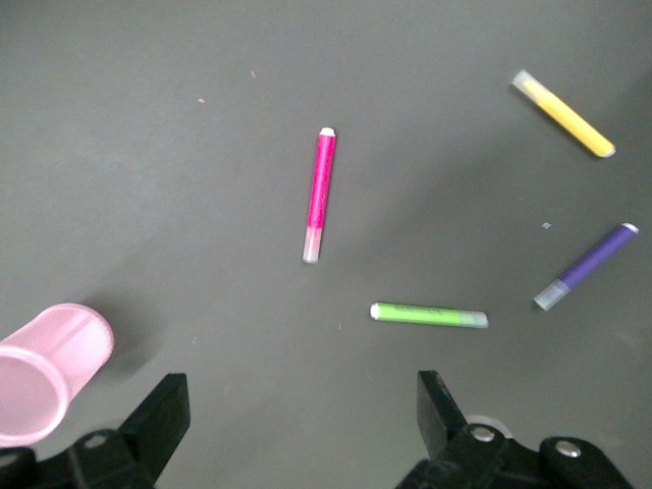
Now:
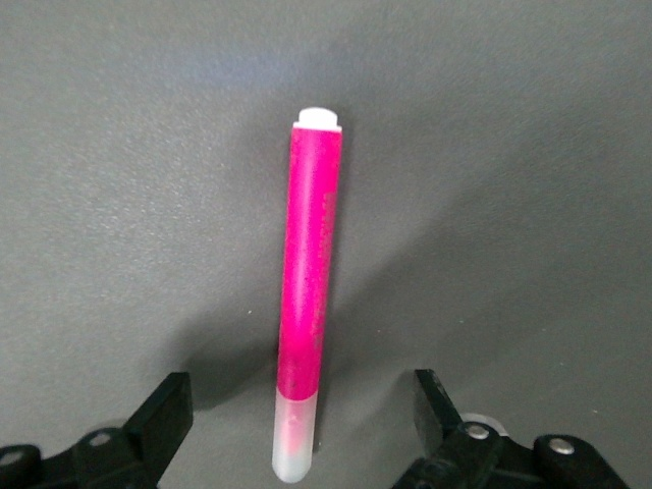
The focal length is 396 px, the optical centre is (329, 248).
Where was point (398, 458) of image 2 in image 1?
[351, 264]
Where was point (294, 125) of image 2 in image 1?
[319, 134]
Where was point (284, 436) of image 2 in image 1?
[309, 247]
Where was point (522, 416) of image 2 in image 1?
[399, 248]
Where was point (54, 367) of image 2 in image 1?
[224, 217]
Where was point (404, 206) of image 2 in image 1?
[356, 163]
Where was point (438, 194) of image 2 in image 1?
[368, 159]
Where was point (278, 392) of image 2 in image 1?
[308, 229]
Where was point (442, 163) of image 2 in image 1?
[369, 148]
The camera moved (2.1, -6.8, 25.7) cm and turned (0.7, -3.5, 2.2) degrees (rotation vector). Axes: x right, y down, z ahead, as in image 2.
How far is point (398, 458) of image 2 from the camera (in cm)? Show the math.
Match in image 1: (351, 264)
Lens distortion: small
Without the rotation = (351, 264) rotated by (-0.7, 3.5, -2.2) degrees = (376, 268)
Shift in y = 268 - 458 = -190 px
Pixels from centre = 268 - 248 = 20 px
Depth = (focal length * move down - pixels from centre * move ahead) / shift = (396 * (-6.8) - 20 * 25.7) / (-190) = (-2692.8 - 514) / (-190) = -3206.8 / (-190) = 16.9 cm
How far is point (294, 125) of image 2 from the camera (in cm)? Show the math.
Match in image 1: (319, 134)
Lens distortion: small
Without the rotation = (319, 134) rotated by (-0.7, 3.5, -2.2) degrees = (339, 139)
Shift in x = 339 - 294 = 45 px
Pixels from centre = 339 - 329 = 10 px
Depth = (focal length * move right - pixels from centre * move ahead) / shift = (396 * 2.1 - 10 * 25.7) / 45 = (831.6 - 257) / 45 = 574.6 / 45 = 12.8 cm
